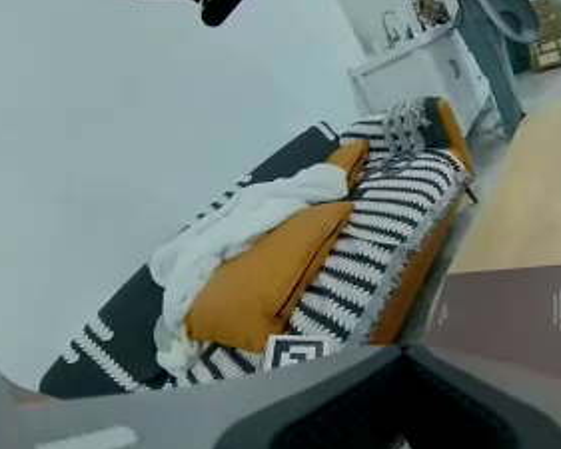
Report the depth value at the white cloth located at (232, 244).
93.4 centimeters from the camera.
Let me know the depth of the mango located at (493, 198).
I can't spot any mango.
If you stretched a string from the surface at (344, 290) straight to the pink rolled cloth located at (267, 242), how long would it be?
I don't see the pink rolled cloth anywhere in the frame.
